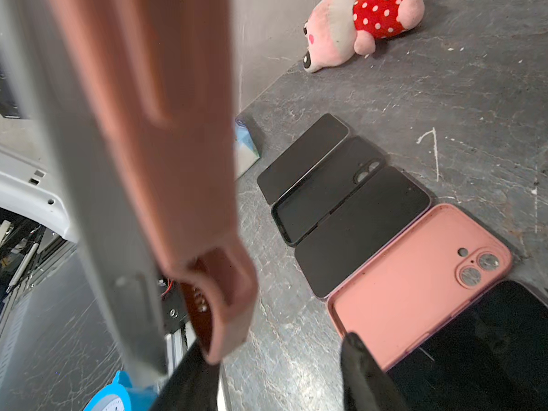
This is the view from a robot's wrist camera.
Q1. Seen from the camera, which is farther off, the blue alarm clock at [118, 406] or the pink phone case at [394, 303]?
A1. the blue alarm clock

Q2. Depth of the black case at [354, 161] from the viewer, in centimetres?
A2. ~38.6 centimetres

